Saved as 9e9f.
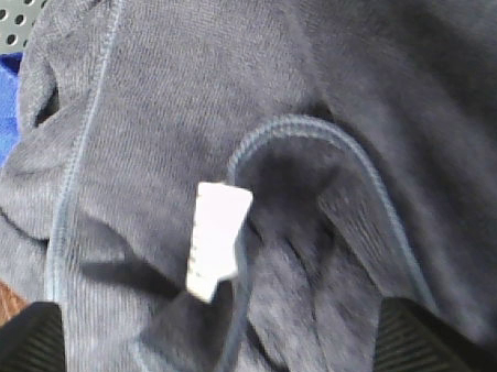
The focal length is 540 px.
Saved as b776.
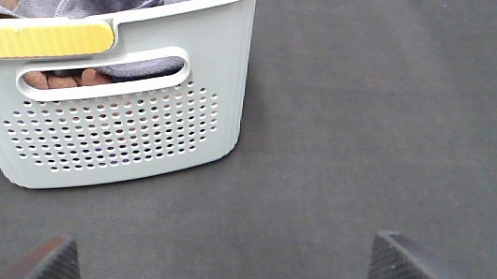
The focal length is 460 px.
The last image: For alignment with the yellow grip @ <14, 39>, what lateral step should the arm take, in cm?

left by 12.7 centimeters

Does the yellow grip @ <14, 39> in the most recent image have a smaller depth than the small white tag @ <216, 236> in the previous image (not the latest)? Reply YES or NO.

NO

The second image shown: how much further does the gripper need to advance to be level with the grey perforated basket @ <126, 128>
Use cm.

about 26.2 centimeters

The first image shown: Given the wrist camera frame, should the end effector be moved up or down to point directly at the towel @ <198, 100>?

up

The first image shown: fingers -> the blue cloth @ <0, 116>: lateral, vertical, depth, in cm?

left by 9.9 centimeters; up by 1.6 centimeters; forward by 15.1 centimeters

